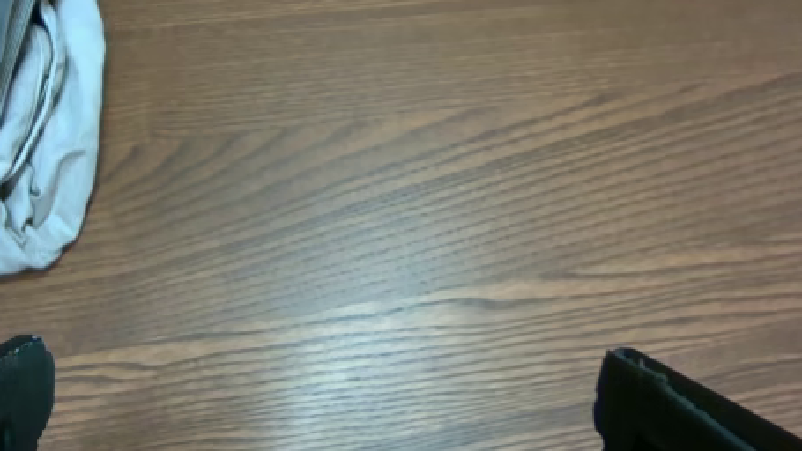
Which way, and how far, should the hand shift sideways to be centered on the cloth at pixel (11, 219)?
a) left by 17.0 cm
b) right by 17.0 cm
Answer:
a
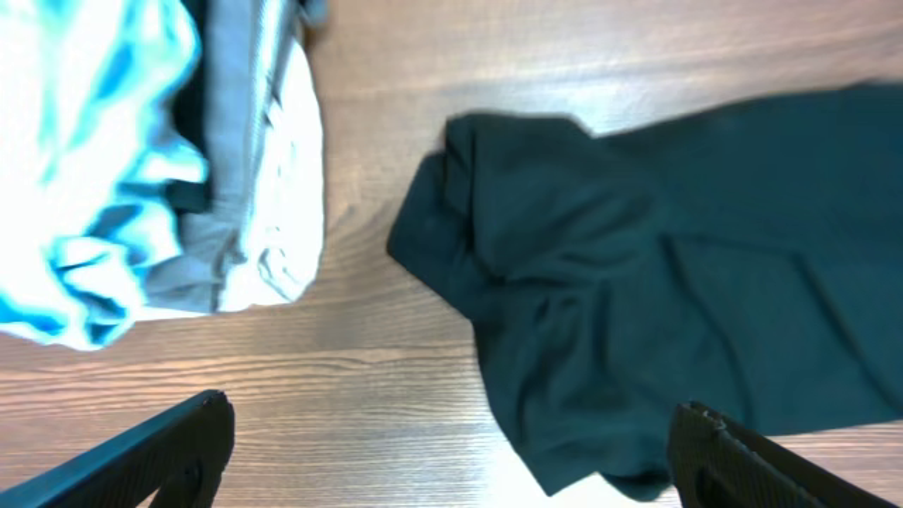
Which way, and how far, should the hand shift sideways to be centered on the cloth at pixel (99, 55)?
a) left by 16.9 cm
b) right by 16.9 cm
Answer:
a
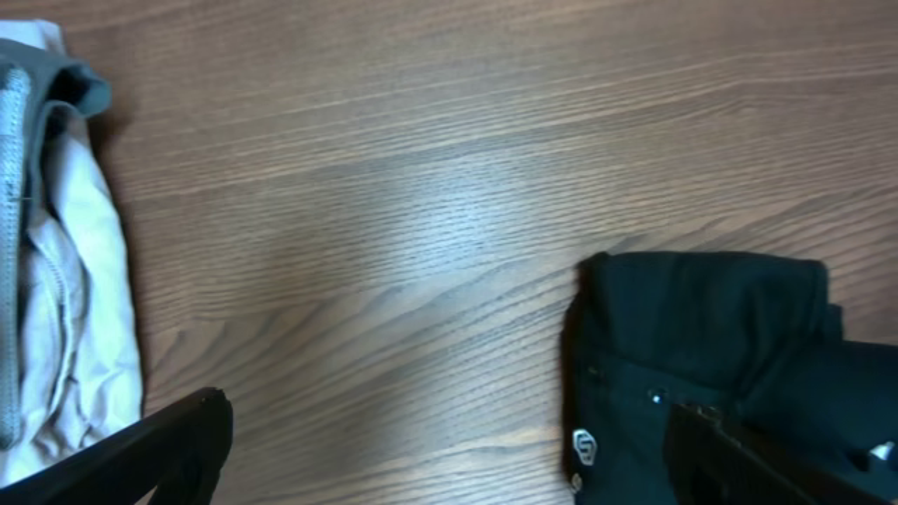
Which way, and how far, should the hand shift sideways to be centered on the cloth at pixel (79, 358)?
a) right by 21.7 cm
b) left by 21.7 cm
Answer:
b
